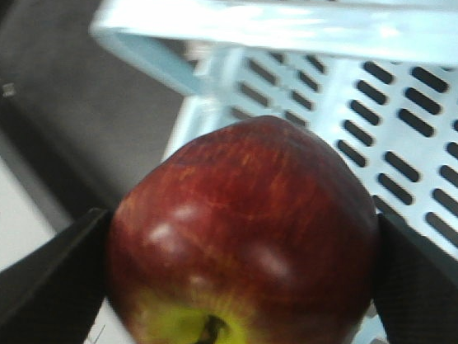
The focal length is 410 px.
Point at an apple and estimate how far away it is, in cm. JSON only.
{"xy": [243, 243], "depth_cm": 8.4}
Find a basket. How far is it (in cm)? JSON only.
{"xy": [379, 53], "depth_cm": 12.0}
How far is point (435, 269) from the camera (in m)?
0.087
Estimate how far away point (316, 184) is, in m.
0.098
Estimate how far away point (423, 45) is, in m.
0.116
